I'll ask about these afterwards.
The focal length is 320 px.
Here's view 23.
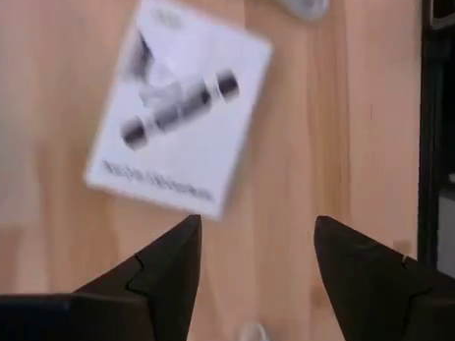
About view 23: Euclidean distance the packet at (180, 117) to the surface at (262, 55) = 6.5 centimeters.
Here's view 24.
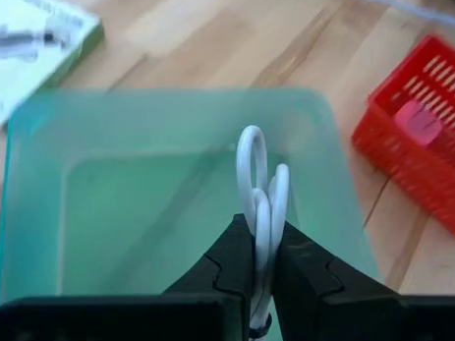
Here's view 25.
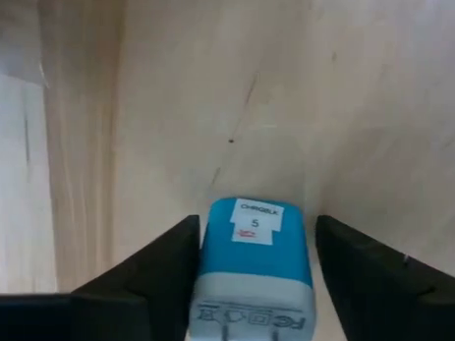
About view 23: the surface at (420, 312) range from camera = 5.6 centimeters.
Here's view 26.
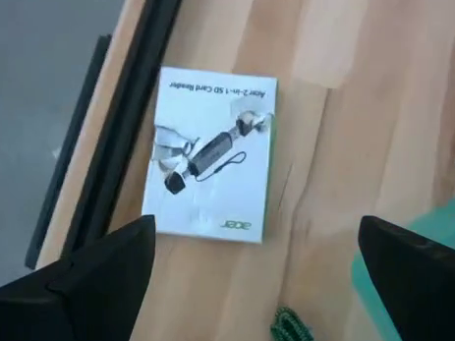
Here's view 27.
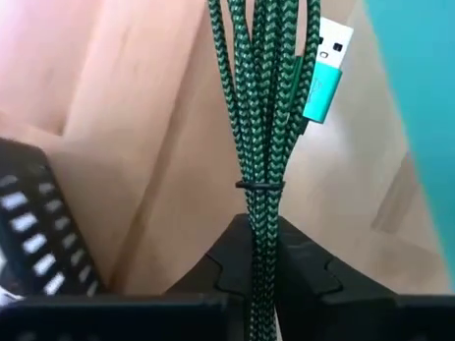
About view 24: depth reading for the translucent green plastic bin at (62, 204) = 21.7 centimeters.
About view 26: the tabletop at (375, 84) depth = 23.7 centimeters.
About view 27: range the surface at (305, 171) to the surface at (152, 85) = 6.7 centimeters.
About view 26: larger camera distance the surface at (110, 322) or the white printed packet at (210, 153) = The white printed packet at (210, 153).
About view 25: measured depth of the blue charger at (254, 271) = 7.8 centimeters.
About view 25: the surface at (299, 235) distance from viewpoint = 9.2 centimeters.
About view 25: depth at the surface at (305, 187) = 9.9 centimeters.
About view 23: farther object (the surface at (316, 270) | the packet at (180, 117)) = The surface at (316, 270).
